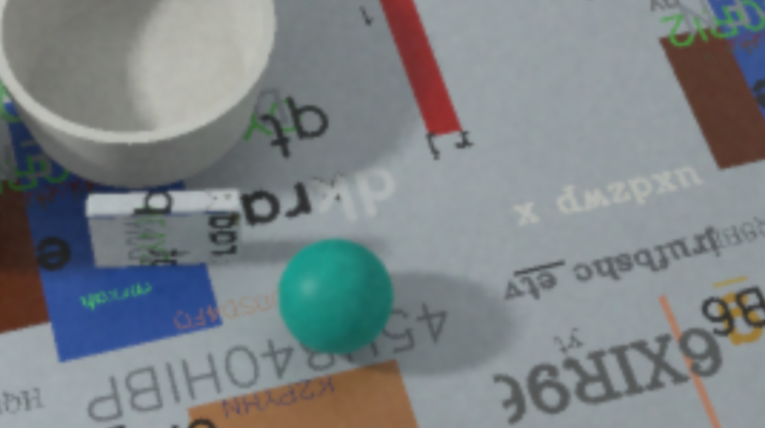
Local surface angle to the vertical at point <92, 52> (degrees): 90 degrees
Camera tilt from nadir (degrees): 30 degrees
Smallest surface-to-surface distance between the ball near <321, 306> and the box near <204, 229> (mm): 21 millimeters
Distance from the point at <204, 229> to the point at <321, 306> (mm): 54 millimeters
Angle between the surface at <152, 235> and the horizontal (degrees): 90 degrees
